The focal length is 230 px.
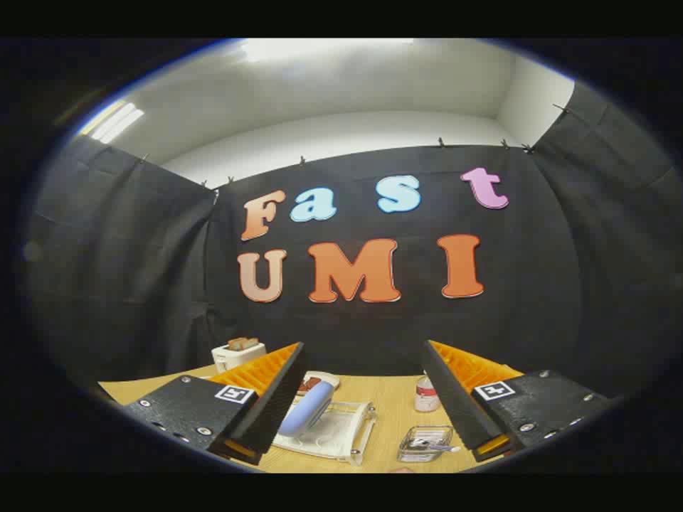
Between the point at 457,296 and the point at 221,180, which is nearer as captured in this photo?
the point at 457,296

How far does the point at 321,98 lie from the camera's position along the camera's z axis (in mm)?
1455

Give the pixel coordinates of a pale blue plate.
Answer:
(307, 411)

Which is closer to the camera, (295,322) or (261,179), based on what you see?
(295,322)

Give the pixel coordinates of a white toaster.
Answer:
(238, 353)

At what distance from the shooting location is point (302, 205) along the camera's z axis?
0.954 m

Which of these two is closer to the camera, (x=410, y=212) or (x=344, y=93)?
(x=410, y=212)

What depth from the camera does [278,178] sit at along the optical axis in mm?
1042

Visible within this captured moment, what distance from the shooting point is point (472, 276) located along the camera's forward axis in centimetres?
69.8

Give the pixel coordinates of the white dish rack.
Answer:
[337, 434]

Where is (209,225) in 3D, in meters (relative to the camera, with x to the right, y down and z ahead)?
(-0.719, -0.194, 1.117)

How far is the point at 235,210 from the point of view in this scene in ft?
3.547

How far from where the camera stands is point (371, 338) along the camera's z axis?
0.742m

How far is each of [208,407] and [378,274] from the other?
75.2 cm

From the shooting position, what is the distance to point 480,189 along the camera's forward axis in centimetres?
75.8

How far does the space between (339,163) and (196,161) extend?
163.6 centimetres

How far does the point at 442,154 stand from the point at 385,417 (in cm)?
110.0

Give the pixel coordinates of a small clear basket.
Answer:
(423, 444)

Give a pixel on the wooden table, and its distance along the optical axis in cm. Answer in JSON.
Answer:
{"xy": [393, 412], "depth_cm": 48.4}

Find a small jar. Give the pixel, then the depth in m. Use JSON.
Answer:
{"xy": [426, 395], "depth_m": 0.388}

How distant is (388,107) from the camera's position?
1.556 m

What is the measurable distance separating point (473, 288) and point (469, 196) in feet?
1.299

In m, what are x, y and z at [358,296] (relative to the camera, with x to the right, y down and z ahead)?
(0.059, 0.161, 0.790)
